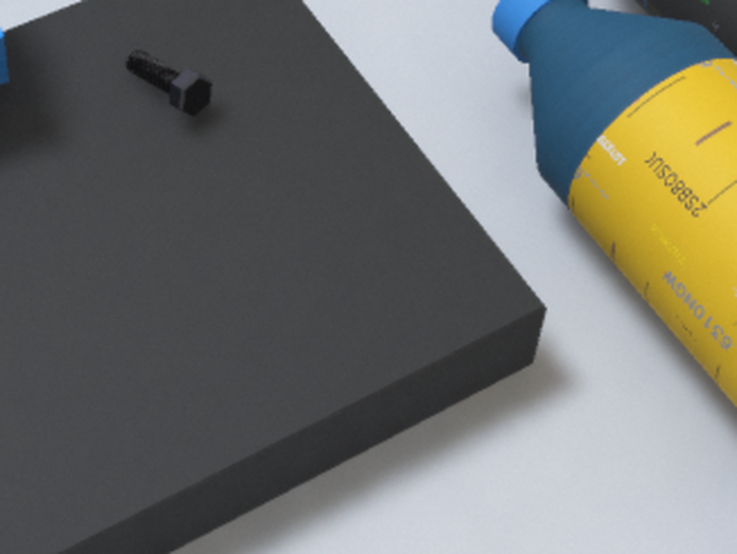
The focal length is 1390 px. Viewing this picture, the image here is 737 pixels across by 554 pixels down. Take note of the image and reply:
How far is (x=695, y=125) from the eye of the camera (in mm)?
394

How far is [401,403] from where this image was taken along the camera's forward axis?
39.5 cm

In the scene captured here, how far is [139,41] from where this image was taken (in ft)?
1.479

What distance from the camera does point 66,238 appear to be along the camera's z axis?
15.99 inches

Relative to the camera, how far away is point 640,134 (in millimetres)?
399

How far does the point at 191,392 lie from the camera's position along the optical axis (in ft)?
1.243

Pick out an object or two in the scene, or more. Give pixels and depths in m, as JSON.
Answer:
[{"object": "box", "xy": [157, 279], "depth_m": 0.399}, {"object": "bolt", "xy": [177, 87], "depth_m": 0.420}]

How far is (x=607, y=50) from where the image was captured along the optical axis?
0.412 m

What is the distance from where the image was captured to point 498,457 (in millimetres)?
408
